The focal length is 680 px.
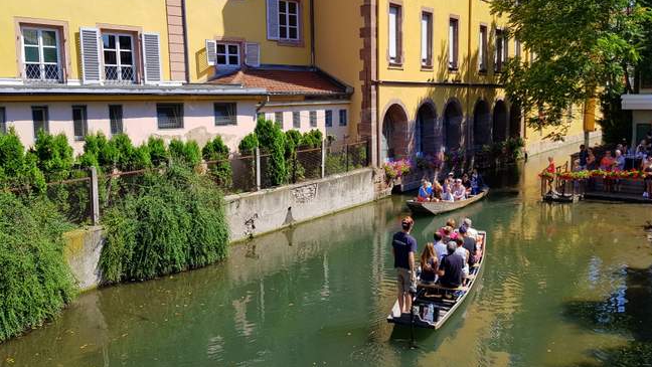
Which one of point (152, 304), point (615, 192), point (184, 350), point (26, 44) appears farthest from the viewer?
point (615, 192)

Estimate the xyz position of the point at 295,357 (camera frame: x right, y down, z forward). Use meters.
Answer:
(-0.49, 2.80, 10.90)

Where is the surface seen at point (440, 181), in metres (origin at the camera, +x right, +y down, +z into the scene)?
(4.83, -0.08, 28.63)

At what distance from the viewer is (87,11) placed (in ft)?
63.4

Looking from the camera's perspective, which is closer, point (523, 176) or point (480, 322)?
point (480, 322)

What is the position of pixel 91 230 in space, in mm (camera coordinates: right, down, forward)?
(-4883, 983, 14088)

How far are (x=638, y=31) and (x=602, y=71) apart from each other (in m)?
1.81

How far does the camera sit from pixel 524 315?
12.5 meters

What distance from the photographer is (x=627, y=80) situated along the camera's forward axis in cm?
2722

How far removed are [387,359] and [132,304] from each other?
568cm

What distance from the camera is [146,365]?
10.8 metres

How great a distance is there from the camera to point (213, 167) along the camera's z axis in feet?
60.1

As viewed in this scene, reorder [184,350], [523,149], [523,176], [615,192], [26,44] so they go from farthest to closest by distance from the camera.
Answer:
[523,149]
[523,176]
[615,192]
[26,44]
[184,350]

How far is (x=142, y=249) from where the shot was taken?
48.0 feet

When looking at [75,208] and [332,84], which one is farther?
[332,84]

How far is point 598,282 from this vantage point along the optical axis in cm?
1440

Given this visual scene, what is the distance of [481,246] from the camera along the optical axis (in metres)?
15.1

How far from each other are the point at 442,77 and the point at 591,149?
22.5 ft

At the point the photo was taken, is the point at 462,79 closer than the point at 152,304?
No

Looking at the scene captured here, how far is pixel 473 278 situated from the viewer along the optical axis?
13287 millimetres

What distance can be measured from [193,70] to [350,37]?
20.6ft

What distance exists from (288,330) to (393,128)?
16.3 meters

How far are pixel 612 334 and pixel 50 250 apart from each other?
9854 millimetres
